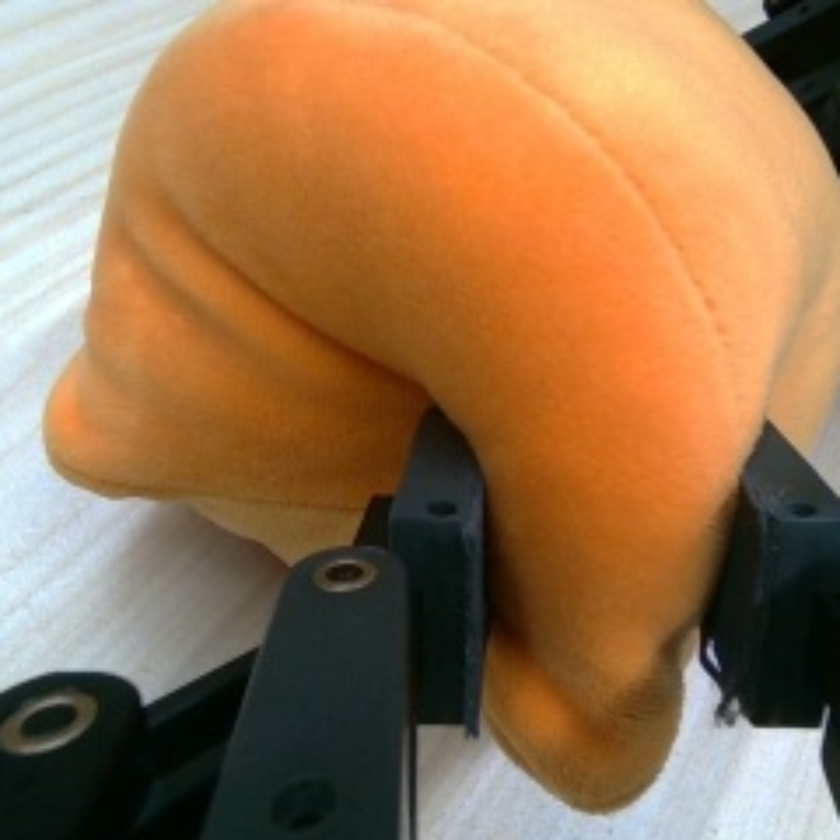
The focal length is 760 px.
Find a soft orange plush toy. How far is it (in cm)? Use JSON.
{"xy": [477, 204], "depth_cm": 6.9}
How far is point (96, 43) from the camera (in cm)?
21.7
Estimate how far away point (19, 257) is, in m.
0.172
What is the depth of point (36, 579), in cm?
13.7
